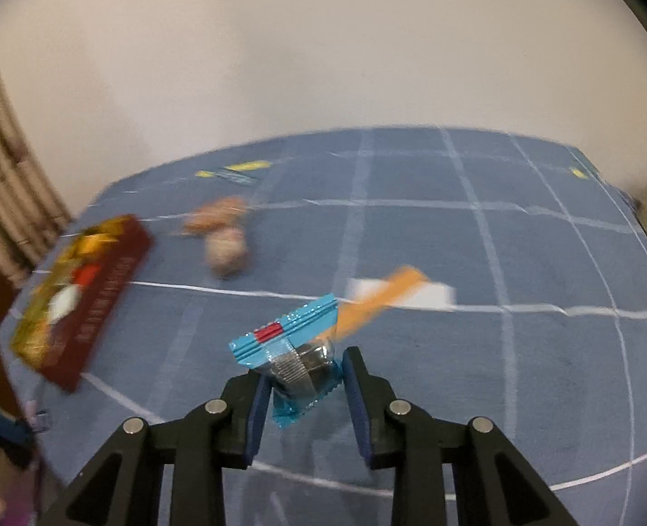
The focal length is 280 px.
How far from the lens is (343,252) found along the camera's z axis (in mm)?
242

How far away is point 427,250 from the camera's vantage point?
0.736 ft

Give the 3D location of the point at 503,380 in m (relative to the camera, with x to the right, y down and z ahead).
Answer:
(0.114, 0.070, 0.136)

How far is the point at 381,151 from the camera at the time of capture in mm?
371

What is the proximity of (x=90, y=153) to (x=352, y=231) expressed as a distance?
87.6 cm

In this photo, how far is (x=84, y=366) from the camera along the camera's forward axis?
0.20 m

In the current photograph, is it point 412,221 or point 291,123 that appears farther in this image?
point 291,123

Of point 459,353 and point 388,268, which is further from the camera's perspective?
point 388,268

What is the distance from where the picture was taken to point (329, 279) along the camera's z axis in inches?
8.78

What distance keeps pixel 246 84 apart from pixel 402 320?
480 mm

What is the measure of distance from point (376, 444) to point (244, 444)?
0.04m

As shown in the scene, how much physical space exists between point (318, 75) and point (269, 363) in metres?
0.47

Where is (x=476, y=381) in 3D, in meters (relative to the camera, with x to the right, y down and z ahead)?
(0.095, 0.071, 0.141)

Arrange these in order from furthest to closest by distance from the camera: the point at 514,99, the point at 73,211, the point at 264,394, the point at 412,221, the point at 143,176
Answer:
the point at 73,211 > the point at 143,176 > the point at 514,99 > the point at 412,221 > the point at 264,394

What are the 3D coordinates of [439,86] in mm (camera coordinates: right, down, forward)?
(191, -287, 358)

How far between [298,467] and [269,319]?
11.1cm

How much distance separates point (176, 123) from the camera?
0.50 m

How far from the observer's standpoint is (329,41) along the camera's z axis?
1.129 feet

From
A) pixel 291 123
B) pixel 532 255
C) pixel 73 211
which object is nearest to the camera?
pixel 532 255

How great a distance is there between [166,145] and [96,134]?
28.9 cm

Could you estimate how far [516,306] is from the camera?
0.17 metres

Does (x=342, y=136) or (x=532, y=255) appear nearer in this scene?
(x=532, y=255)

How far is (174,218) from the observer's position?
0.36m
